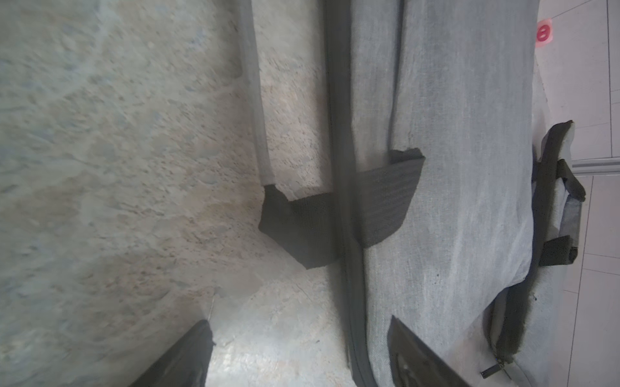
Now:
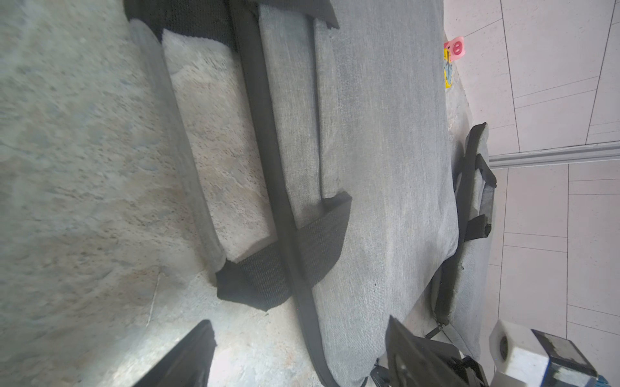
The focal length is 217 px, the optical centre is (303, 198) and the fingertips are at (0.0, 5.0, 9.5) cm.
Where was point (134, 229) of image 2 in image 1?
[192, 247]
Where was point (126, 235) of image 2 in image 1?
[183, 253]
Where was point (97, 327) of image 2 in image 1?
[152, 351]
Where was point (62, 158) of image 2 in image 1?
[127, 172]
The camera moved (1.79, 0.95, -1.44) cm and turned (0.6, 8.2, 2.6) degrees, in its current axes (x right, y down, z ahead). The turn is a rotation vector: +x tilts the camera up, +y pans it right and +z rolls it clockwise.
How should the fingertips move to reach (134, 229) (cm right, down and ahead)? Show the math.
Match in image 1: (192, 247)
Lens distortion: small
Without the rotation = (192, 247) rotated by (-0.6, -8.2, -2.6) degrees = (152, 260)
Shift in y = 260 - 229 = 31 px
Pixels from centre = 260 - 198 = 62 px
Depth = (focal length × move down - pixels from centre × move ahead) / shift = (217 × 0.95 - 62 × (-1.44)) / 31 = (206.15 - (-89.28)) / 31 = 295.43 / 31 = 9.5 cm
Right of the camera = (x - centre x) × depth / focal length = (134 - 303) × 9.5 / 217 = -7.4 cm
Down from the camera = (y - centre y) × depth / focal length = (229 - 198) × 9.5 / 217 = 1.4 cm
From the fingertips = (right, down, depth) - fingertips = (-7.4, 1.4, 9.5) - (0.0, 5.0, 9.5) = (-7.4, -3.6, 0.0) cm
Between the fingers? no
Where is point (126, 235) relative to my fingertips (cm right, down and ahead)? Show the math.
Match in image 1: (183, 253)
Lens distortion: small
Without the rotation = (183, 253) rotated by (-0.6, -8.2, -2.6) degrees = (141, 268)
Shift in y = 268 - 235 = 33 px
Pixels from centre = 268 - 198 = 70 px
Depth = (focal length × move down - pixels from centre × move ahead) / shift = (217 × 0.95 - 70 × (-1.44)) / 33 = (206.15 - (-100.8)) / 33 = 306.95 / 33 = 9.3 cm
Right of the camera = (x - centre x) × depth / focal length = (126 - 303) × 9.3 / 217 = -7.6 cm
Down from the camera = (y - centre y) × depth / focal length = (235 - 198) × 9.3 / 217 = 1.6 cm
From the fingertips = (right, down, depth) - fingertips = (-7.6, 1.6, 9.3) - (0.0, 5.0, 9.5) = (-7.6, -3.4, -0.2) cm
Between the fingers? no
